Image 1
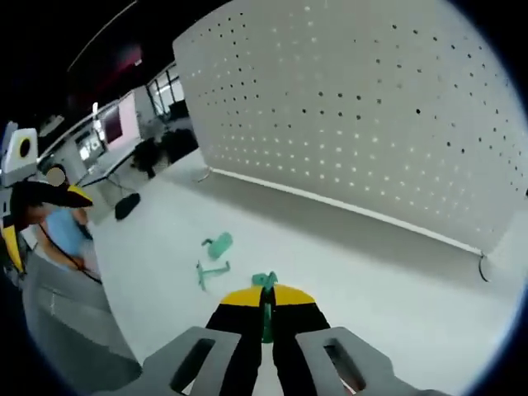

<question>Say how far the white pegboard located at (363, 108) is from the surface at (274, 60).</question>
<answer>about 0.136 m</answer>
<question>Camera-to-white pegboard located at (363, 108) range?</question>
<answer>about 0.165 m</answer>
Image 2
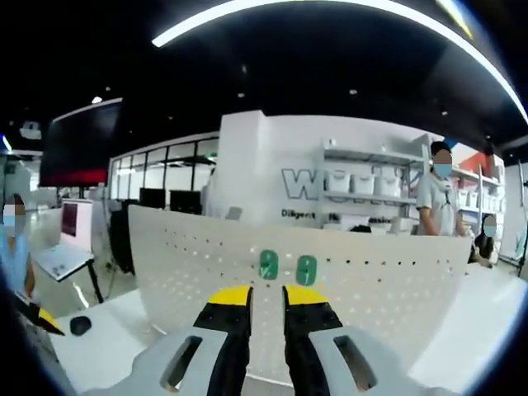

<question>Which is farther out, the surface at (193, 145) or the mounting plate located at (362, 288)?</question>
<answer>the surface at (193, 145)</answer>
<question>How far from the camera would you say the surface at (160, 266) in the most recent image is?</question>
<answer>about 0.302 m</answer>
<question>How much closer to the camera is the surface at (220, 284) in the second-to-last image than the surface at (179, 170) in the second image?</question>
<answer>3.693 m</answer>
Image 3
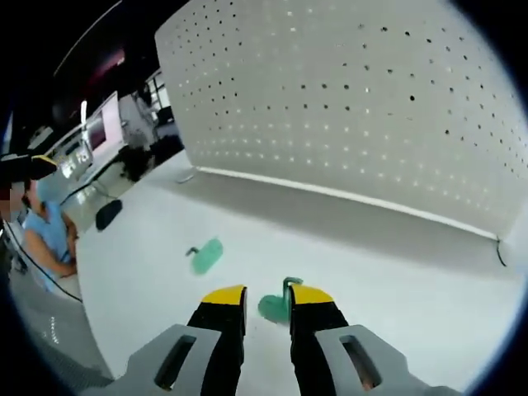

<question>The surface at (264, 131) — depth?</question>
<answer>about 0.237 m</answer>
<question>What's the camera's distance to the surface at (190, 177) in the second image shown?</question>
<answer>about 3.790 m</answer>
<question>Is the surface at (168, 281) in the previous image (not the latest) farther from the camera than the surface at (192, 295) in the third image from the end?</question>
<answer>yes</answer>
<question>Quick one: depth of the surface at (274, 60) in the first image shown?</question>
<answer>about 0.182 m</answer>
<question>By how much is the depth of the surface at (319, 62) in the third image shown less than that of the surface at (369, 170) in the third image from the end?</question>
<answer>0.074 m</answer>
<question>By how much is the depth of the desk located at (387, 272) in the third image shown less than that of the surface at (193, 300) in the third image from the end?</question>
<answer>0.049 m</answer>
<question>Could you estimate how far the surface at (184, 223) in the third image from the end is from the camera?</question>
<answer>about 0.306 m</answer>
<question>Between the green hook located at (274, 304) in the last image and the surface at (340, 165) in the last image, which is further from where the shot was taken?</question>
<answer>the surface at (340, 165) in the last image</answer>
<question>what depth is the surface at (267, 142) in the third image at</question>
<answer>about 0.247 m</answer>
